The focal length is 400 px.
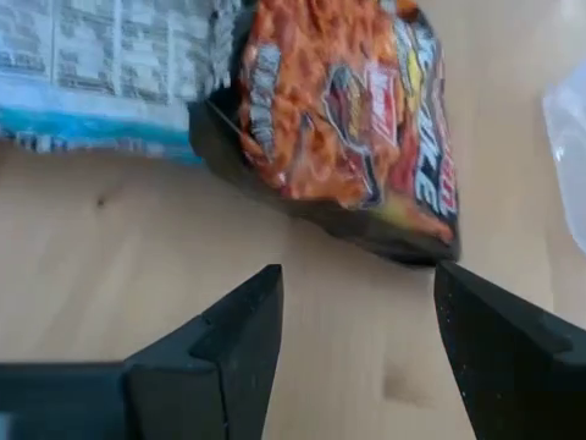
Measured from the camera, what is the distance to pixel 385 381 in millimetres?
145

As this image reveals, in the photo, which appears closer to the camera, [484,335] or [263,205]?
[484,335]

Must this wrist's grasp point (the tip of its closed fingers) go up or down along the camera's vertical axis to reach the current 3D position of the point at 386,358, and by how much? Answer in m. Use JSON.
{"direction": "down", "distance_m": 0.034}

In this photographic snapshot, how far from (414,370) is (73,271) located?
12.4 cm

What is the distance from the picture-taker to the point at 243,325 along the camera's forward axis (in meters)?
0.07

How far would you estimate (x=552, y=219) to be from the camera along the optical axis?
0.690 feet

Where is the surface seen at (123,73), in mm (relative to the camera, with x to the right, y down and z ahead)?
(-49, -43, 119)

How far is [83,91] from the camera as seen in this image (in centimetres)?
11.3

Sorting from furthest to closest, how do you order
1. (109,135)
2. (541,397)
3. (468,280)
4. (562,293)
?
(562,293)
(109,135)
(468,280)
(541,397)

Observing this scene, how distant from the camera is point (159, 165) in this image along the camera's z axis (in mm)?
145

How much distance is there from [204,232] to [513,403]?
10.7 centimetres

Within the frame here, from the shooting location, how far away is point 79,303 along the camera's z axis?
4.80 inches

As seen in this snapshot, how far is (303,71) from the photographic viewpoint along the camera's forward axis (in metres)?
0.10

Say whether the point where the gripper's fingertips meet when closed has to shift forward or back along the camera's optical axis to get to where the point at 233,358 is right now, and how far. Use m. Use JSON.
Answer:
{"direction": "back", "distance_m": 0.044}

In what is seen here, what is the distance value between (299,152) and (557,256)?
0.18 metres

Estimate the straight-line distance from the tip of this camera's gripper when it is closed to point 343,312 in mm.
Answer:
44

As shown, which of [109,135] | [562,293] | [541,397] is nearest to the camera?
[541,397]

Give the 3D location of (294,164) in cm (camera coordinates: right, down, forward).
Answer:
(0.1, -1.4, 10.1)

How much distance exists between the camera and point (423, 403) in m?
0.15

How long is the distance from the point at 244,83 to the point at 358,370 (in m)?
0.10

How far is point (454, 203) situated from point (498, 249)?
6.0 centimetres

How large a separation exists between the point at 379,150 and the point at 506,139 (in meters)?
0.15

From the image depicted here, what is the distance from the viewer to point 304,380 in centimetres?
13.6

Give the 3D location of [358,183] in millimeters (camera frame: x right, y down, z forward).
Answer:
(18, -10, 109)

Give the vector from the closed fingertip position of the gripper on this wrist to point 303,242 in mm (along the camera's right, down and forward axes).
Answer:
(-14, -10, 46)

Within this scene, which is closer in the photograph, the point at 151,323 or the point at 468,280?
the point at 468,280
